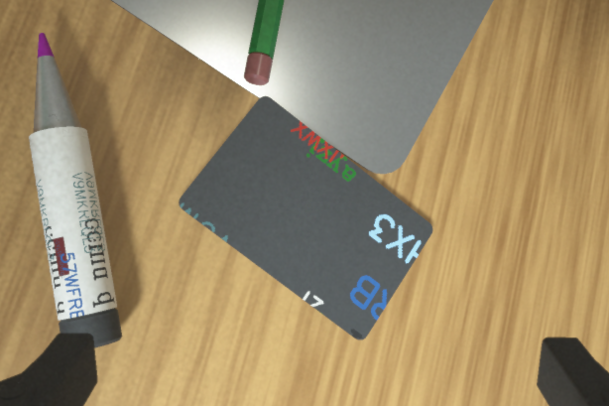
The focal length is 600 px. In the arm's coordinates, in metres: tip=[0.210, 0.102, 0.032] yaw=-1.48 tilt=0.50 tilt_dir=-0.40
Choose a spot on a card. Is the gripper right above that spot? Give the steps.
Card: pixel (307, 216)
Spot straight below the gripper: (260, 331)
Gap right in the picture ≈ 0.017 m
Gap up in the picture ≈ 0.042 m
Picture right, in the arm's axes = (cos(yaw), sin(yaw)) = (cos(-1.48), sin(-1.48)) = (0.091, -0.996)
Picture up, in the arm's axes = (-sin(yaw), cos(yaw)) = (0.996, 0.091)
Move = gap right · picture right + gap up · picture up = 0.017 · (0.091, -0.996) + 0.042 · (0.996, 0.091) = (0.043, -0.013) m
Target = tip + move = (0.210, 0.102) + (0.043, -0.013) = (0.253, 0.089) m
Length of the move = √(0.043² + (-0.013)²) = 0.045 m
Lined up (within 0.02 m)? 0.045 ≥ 0.02, so no
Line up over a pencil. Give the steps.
Pencil: pixel (269, 12)
Spot straight below the gripper: (260, 331)
Gap right in the picture ≈ 0.000 m
Gap up in the picture ≈ 0.118 m
Picture right, in the arm's axes = (cos(yaw), sin(yaw)) = (cos(-1.48), sin(-1.48)) = (0.091, -0.996)
Picture up, in the arm's axes = (-sin(yaw), cos(yaw)) = (0.996, 0.091)
Move = gap right · picture right + gap up · picture up = 0.000 · (0.091, -0.996) + 0.118 · (0.996, 0.091) = (0.118, 0.011) m
Target = tip + move = (0.210, 0.102) + (0.118, 0.011) = (0.328, 0.113) m
Length of the move = √(0.118² + 0.011²) = 0.119 m
Lined up before moving (within 0.02 m)? 0.119 ≥ 0.02, so no
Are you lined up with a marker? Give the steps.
Marker: pixel (70, 209)
Spot straight below the gripper: (260, 331)
Gap right in the picture ≈ -0.065 m
Gap up in the picture ≈ 0.039 m
Picture right, in the arm's axes = (cos(yaw), sin(yaw)) = (cos(-1.48), sin(-1.48)) = (0.091, -0.996)
Picture up, in the arm's axes = (-sin(yaw), cos(yaw)) = (0.996, 0.091)
Move = gap right · picture right + gap up · picture up = -0.065 · (0.091, -0.996) + 0.039 · (0.996, 0.091) = (0.033, 0.068) m
Target = tip + move = (0.210, 0.102) + (0.033, 0.068) = (0.243, 0.170) m
Length of the move = √(0.033² + 0.068²) = 0.076 m
Lined up (within 0.02 m)? 0.076 ≥ 0.02, so no
